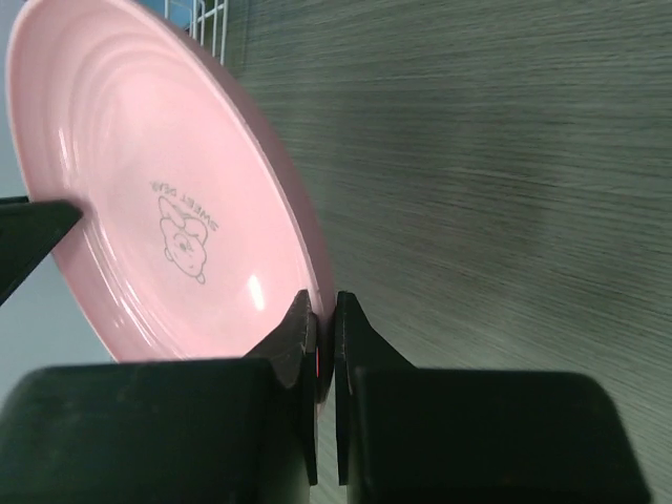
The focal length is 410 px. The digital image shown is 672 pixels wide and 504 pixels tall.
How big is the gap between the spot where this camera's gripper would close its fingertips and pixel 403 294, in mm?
117

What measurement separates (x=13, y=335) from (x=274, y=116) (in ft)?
1.94

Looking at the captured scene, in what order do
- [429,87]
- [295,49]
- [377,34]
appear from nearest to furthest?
1. [429,87]
2. [377,34]
3. [295,49]

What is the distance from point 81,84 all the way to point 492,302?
219mm

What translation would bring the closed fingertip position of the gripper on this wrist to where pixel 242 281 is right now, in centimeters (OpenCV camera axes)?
(-3.7, -0.5, 2.4)

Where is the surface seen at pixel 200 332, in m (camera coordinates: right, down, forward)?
(-0.069, 0.041, 0.207)

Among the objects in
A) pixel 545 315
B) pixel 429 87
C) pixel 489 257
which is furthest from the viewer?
pixel 429 87

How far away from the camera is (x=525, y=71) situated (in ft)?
0.66

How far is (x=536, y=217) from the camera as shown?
0.648ft

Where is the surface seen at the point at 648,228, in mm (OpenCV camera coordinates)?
(126, -9, 165)

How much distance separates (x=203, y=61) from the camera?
0.10 meters

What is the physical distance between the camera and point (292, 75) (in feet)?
1.11

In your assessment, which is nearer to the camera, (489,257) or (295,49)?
(489,257)

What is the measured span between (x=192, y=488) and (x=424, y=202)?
0.23 metres

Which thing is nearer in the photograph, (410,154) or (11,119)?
(11,119)

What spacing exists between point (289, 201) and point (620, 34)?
0.547ft

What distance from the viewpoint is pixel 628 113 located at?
0.17 meters

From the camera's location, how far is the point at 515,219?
0.672ft

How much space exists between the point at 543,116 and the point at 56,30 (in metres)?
0.21

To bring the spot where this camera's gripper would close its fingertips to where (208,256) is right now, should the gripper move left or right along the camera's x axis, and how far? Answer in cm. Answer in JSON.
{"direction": "left", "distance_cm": 5.4}

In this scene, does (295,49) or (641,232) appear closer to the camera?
(641,232)

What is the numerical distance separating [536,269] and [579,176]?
1.83 inches

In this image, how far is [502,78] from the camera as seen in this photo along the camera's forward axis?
20.8 centimetres

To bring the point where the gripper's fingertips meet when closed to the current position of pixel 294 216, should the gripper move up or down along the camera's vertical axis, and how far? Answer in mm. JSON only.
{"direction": "up", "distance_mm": 27}

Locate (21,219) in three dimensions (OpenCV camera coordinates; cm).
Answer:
(-16.1, -1.6, 20.7)

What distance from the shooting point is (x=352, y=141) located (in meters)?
0.29

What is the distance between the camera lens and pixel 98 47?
15.6 centimetres
